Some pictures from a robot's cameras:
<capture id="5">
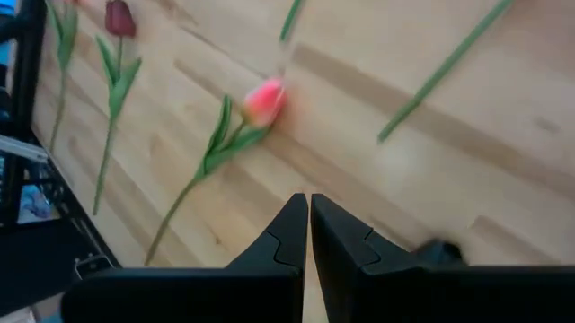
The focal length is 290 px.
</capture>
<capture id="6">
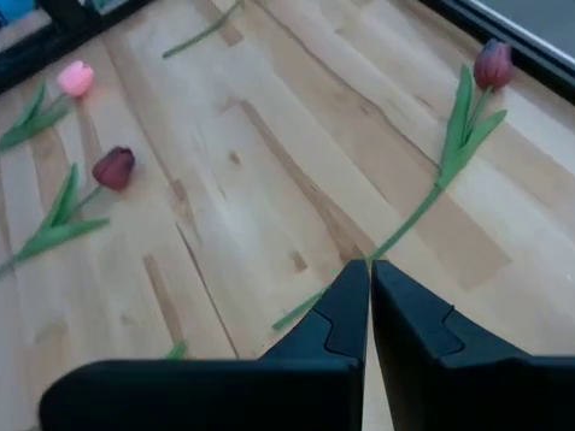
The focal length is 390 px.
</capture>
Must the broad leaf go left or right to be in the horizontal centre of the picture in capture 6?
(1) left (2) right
(2) right
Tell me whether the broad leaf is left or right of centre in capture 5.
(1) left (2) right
(1) left
